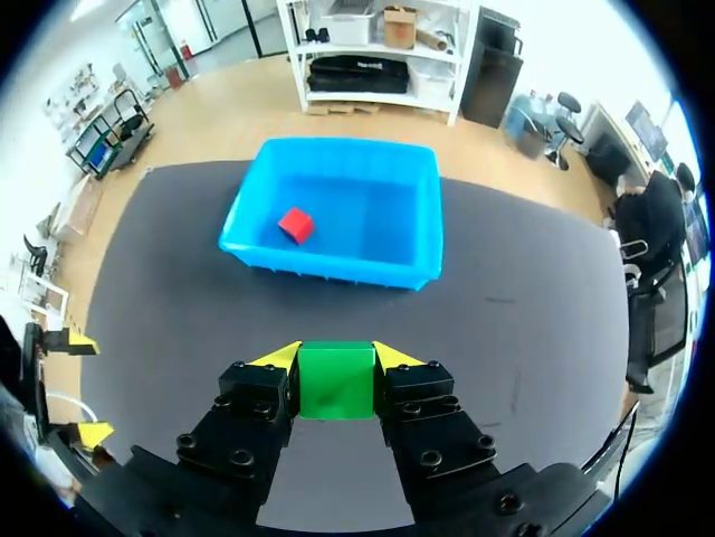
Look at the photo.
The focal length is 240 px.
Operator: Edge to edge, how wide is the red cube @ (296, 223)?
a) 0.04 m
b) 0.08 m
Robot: a)
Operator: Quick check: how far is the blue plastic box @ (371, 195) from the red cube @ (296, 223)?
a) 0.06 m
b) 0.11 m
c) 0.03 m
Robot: b)
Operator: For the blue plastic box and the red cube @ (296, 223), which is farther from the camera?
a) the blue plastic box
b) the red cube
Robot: a)
